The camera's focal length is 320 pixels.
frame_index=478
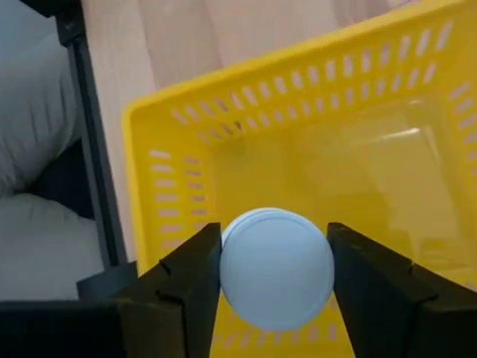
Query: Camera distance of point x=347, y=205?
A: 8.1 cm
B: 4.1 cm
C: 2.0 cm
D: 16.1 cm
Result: D
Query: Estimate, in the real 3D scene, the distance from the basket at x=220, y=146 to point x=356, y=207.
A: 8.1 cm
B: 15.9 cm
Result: A
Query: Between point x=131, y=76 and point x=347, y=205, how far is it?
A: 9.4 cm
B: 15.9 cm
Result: B
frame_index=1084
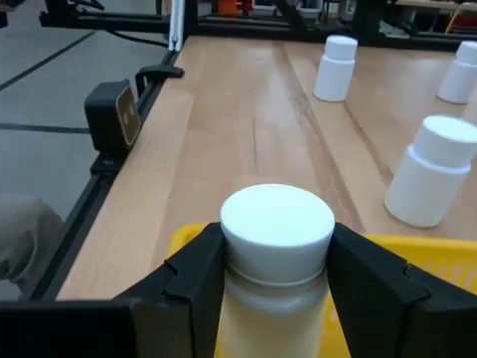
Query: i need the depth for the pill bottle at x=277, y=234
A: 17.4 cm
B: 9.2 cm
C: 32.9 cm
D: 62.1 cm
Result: B
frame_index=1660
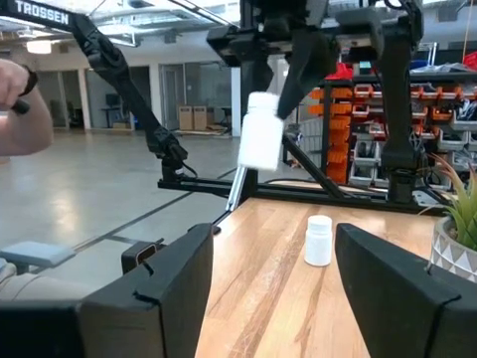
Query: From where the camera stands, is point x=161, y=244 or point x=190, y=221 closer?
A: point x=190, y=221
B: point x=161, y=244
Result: B
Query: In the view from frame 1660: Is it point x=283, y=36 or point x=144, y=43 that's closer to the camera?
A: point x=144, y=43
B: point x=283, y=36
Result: B
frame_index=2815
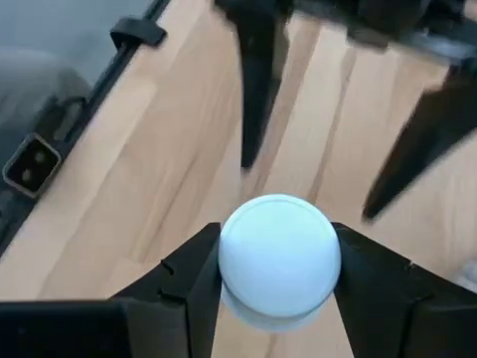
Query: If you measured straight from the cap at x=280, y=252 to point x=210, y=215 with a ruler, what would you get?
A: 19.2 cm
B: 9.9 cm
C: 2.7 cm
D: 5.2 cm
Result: A
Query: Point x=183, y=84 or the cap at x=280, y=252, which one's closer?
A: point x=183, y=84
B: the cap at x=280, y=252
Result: B
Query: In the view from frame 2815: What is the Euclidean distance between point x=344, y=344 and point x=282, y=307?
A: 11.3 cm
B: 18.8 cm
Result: B
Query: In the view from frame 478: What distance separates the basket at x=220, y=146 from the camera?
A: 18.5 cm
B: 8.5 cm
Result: A
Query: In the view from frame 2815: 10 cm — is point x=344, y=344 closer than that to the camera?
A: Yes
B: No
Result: B
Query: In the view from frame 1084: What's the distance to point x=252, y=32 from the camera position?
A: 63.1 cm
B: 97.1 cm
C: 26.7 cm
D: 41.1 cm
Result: A
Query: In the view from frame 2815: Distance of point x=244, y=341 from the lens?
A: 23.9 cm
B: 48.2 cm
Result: A
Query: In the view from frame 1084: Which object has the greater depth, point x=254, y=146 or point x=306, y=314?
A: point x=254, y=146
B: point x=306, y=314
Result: A
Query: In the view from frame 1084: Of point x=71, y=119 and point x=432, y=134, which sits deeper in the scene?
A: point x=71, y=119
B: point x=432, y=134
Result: A
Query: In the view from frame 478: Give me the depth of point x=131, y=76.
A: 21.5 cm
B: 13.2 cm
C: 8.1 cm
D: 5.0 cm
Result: A
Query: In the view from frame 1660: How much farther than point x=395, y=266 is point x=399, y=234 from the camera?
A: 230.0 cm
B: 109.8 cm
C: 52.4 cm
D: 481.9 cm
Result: C
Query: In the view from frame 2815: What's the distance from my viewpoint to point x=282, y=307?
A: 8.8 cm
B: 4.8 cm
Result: A
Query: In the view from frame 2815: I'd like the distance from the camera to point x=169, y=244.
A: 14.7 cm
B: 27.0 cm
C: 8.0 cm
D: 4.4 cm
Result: B
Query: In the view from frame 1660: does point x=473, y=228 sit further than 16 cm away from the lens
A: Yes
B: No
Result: A
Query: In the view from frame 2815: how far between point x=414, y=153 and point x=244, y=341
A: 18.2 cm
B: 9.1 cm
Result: A
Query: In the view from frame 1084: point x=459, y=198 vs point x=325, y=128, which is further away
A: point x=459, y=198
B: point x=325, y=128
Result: B
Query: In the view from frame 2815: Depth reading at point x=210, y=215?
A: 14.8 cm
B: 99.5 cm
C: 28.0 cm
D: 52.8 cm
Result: C
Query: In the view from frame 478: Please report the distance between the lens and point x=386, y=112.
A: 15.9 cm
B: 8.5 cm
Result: A
